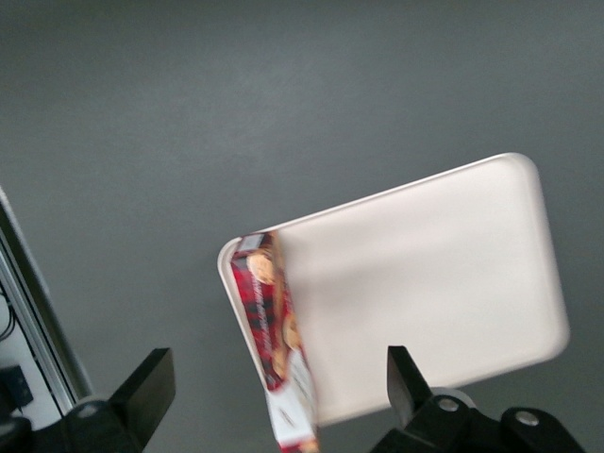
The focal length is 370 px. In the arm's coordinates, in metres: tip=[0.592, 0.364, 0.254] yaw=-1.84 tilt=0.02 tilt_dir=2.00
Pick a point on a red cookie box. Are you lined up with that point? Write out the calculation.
Red cookie box: pixel (275, 330)
Where the gripper would land: (295, 238)
Offset right in the image ≈ -0.014 m
Offset up in the image ≈ -0.054 m
Image right, in the arm's axes = (cos(yaw), sin(yaw)) = (cos(-1.84), sin(-1.84)) = (-0.266, -0.964)
Image up, in the arm's axes = (-sin(yaw), cos(yaw)) = (0.964, -0.266)
Move = offset right * image right + offset up * image up = -0.014 * (-0.266, -0.964) + (-0.054) * (0.964, -0.266) = (-0.048, 0.028) m
Goal = tip + move = (0.592, 0.364) + (-0.048, 0.028) = (0.544, 0.392) m
Length of the move = sqrt((-0.048)^2 + 0.028^2) = 0.056 m
Lined up (within 0.02 m)? 0.056 >= 0.02, so no
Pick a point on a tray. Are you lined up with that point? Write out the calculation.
Tray: pixel (425, 284)
Where the gripper would land: (295, 238)
Offset right in the image ≈ 0.149 m
Offset up in the image ≈ -0.056 m
Image right, in the arm's axes = (cos(yaw), sin(yaw)) = (cos(-1.84), sin(-1.84)) = (-0.266, -0.964)
Image up, in the arm's axes = (-sin(yaw), cos(yaw)) = (0.964, -0.266)
Move = offset right * image right + offset up * image up = 0.149 * (-0.266, -0.964) + (-0.056) * (0.964, -0.266) = (-0.094, -0.129) m
Goal = tip + move = (0.592, 0.364) + (-0.094, -0.129) = (0.498, 0.235) m
Length of the move = sqrt((-0.094)^2 + (-0.129)^2) = 0.160 m
Lined up (within 0.02 m)? 0.160 >= 0.02, so no
